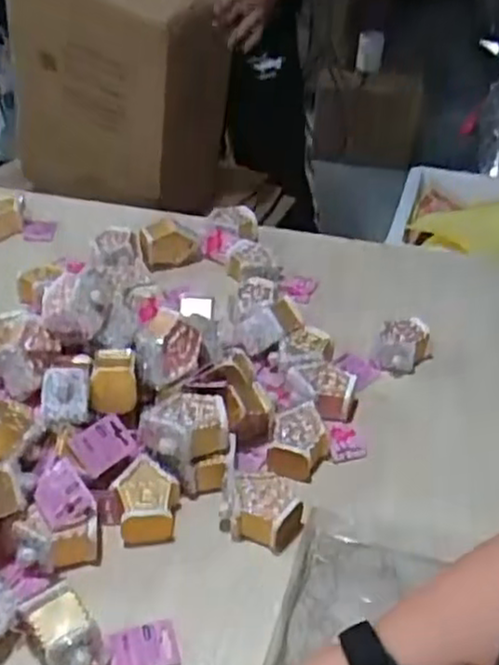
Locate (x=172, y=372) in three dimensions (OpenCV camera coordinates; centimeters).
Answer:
(-8.4, 4.4, 79.4)

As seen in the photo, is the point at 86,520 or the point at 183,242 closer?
the point at 86,520

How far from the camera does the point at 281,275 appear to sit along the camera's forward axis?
1.073m

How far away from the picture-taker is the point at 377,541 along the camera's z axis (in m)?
0.723

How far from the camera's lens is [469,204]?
141.6cm

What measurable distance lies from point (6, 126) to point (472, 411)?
207.5 centimetres

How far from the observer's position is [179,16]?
119.8 cm

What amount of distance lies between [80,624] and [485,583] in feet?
1.123

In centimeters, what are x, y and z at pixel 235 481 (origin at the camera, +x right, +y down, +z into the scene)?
(-1.5, 15.3, 73.6)

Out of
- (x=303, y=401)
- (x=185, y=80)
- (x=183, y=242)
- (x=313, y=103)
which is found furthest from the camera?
(x=313, y=103)

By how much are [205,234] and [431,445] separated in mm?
484

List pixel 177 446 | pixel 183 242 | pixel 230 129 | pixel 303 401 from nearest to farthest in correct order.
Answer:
pixel 177 446 < pixel 303 401 < pixel 183 242 < pixel 230 129

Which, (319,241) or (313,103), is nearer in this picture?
(319,241)

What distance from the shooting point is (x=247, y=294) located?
0.994 meters

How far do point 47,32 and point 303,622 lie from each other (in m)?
0.993

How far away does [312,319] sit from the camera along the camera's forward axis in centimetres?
107.4

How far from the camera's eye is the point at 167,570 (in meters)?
0.707

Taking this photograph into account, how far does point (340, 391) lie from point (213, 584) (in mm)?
276

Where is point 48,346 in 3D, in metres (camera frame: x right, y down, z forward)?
(-0.220, 0.016, 0.810)

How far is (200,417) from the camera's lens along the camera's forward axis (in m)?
0.737

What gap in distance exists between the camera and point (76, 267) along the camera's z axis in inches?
44.08

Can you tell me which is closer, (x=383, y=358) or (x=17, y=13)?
(x=383, y=358)

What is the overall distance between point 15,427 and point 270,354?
0.327 metres
